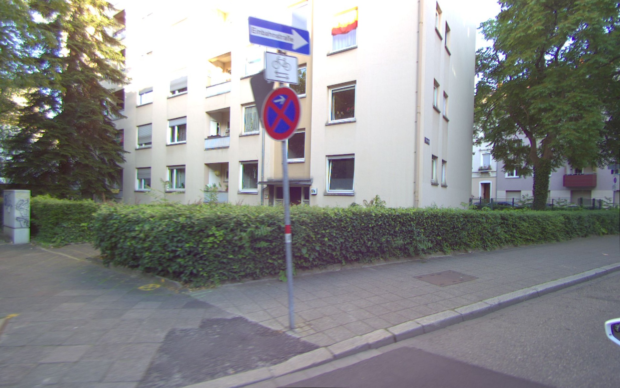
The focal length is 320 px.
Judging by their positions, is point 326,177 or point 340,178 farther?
point 340,178

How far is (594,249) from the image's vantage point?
9.78m

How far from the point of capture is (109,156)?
1912cm

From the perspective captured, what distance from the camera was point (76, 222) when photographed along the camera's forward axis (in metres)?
8.74

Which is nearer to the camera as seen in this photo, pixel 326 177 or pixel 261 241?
pixel 261 241

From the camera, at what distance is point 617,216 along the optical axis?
16.4m

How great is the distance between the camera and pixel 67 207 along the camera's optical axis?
8.59 m

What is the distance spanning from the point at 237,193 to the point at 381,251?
408 inches

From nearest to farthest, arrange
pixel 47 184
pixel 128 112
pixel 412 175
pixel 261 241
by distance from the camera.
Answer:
pixel 261 241 < pixel 412 175 < pixel 47 184 < pixel 128 112

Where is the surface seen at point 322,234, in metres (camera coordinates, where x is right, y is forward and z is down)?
(0.20, 6.12, 0.71)

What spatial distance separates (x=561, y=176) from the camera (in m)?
31.7

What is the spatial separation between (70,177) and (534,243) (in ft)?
70.3

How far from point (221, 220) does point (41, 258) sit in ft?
14.2

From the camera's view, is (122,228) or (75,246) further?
(75,246)

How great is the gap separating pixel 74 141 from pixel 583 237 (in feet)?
80.7

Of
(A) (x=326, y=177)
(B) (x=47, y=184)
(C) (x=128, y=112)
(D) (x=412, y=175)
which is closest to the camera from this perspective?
(D) (x=412, y=175)

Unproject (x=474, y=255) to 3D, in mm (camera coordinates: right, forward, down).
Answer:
(4015, 7859, 1416)

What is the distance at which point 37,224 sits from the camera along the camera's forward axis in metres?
9.03

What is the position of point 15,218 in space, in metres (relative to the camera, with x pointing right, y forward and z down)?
(-8.03, 8.61, 0.57)

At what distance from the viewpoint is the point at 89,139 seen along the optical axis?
59.4ft

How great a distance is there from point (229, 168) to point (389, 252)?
11.1 meters

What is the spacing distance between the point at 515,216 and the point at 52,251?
42.8ft

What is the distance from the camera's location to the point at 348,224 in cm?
646
